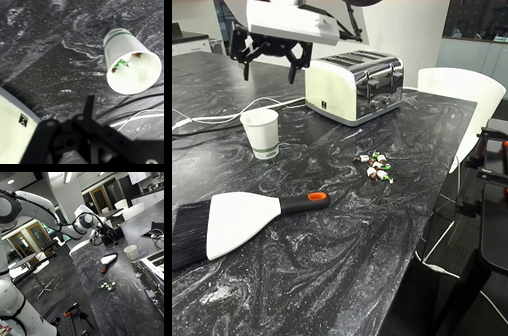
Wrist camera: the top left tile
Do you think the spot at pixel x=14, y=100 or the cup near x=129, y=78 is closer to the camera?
The cup near x=129, y=78
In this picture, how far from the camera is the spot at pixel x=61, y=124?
118 mm
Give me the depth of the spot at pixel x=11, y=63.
355 mm
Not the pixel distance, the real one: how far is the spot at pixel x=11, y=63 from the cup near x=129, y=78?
232 mm
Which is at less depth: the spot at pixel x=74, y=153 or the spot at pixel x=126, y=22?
The spot at pixel x=126, y=22
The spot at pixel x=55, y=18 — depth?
302 mm
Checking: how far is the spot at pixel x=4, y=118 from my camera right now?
358 mm
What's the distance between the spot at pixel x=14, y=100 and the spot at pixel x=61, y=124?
311 mm
